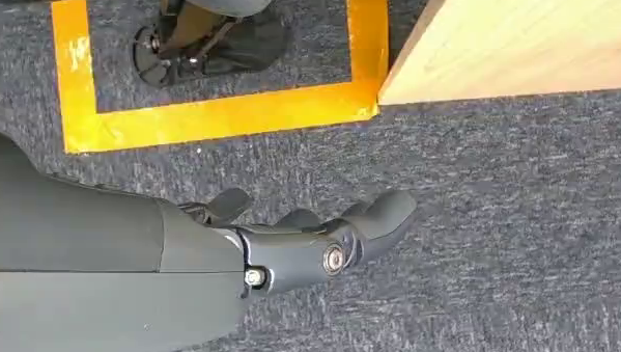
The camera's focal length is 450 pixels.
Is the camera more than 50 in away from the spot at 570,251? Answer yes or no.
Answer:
No.
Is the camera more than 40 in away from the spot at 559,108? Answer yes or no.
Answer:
No.
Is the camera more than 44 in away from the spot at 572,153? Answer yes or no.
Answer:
No.
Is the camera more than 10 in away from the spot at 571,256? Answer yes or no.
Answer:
Yes.
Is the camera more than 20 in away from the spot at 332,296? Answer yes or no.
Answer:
Yes.
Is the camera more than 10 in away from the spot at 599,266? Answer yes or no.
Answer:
Yes.
